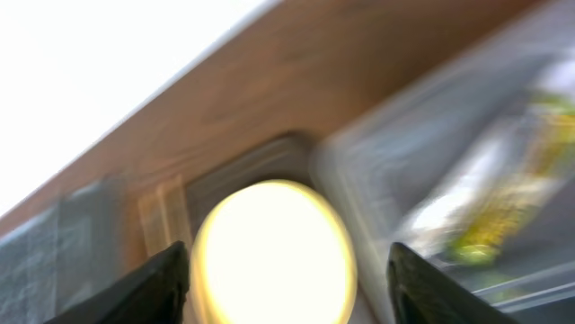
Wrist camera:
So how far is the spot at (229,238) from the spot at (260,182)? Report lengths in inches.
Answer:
3.1 in
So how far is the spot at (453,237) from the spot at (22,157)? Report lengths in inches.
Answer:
27.0 in
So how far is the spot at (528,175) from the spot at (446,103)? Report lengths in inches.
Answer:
3.7 in
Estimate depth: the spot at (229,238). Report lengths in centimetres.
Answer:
35.5 cm
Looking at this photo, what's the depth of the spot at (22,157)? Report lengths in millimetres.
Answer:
528 mm
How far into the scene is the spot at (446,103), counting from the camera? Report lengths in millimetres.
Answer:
268 mm
